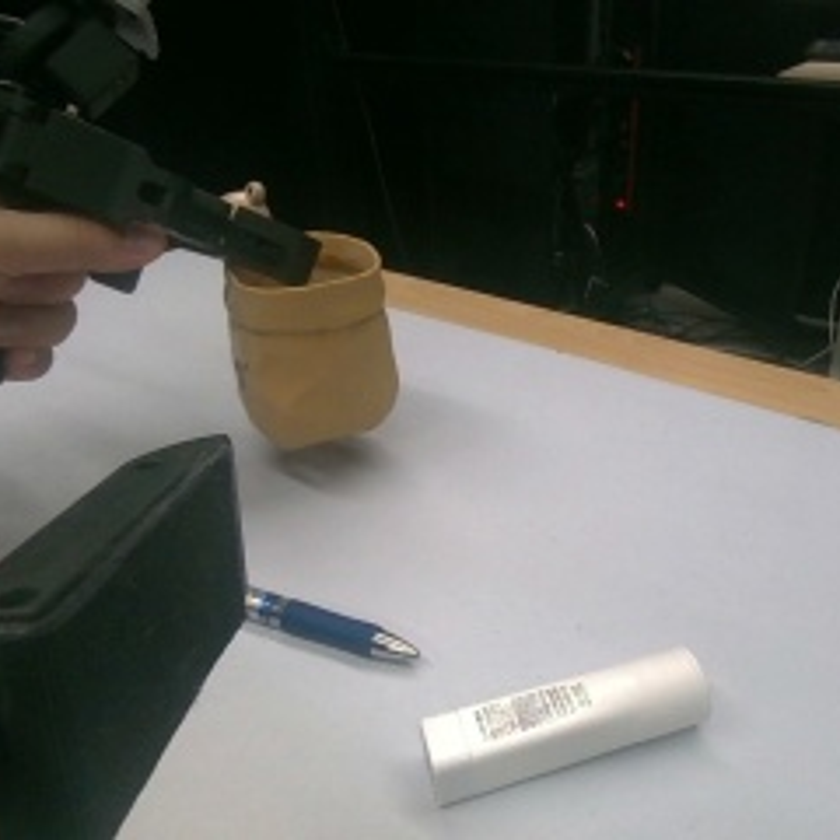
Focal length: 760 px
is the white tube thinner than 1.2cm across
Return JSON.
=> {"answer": false}
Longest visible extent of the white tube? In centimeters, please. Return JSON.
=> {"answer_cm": 9}
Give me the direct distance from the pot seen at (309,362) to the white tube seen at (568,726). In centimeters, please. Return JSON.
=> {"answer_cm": 19}
